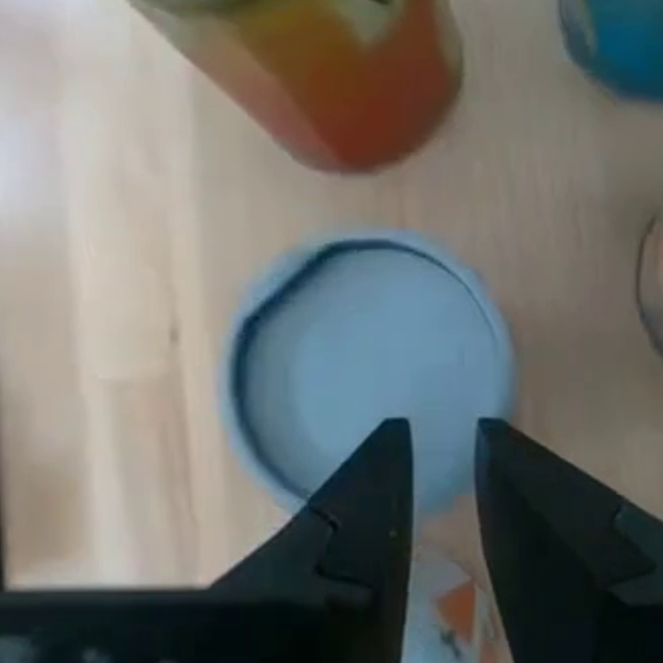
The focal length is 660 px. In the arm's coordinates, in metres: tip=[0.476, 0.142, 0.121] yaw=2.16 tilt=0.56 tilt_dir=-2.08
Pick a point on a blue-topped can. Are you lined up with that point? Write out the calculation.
Blue-topped can: pixel (661, 29)
Spot straight below the gripper: (518, 438)
Gap right in the picture ~ 0.043 m
Gap up in the picture ~ 0.099 m
Picture right, in the arm's axes = (cos(yaw), sin(yaw)) = (cos(2.16), sin(2.16)) = (-0.556, 0.831)
Picture up, in the arm's axes = (-sin(yaw), cos(yaw)) = (-0.831, -0.556)
Move = gap right * picture right + gap up * picture up = 0.043 * (-0.556, 0.831) + 0.099 * (-0.831, -0.556) = (-0.106, -0.019) m
New position = tip + move = (0.476, 0.142) + (-0.106, -0.019) = (0.370, 0.123) m
Distance to move = sqrt((-0.106)**2 + (-0.019)**2) = 0.108 m
Lined up (within 0.02 m)? 0.108 >= 0.02, so no
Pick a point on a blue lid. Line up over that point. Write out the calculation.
Blue lid: pixel (370, 339)
Spot straight below the gripper: (518, 438)
Gap right in the picture ~ -0.023 m
Gap up in the picture ~ 0.024 m
Picture right, in the arm's axes = (cos(yaw), sin(yaw)) = (cos(2.16), sin(2.16)) = (-0.556, 0.831)
Picture up, in the arm's axes = (-sin(yaw), cos(yaw)) = (-0.831, -0.556)
Move = gap right * picture right + gap up * picture up = -0.023 * (-0.556, 0.831) + 0.024 * (-0.831, -0.556) = (-0.007, -0.032) m
New position = tip + move = (0.476, 0.142) + (-0.007, -0.032) = (0.469, 0.110) m
Distance to move = sqrt((-0.007)**2 + (-0.032)**2) = 0.033 m
Lined up already (within 0.02 m)? 0.033 >= 0.02, so no
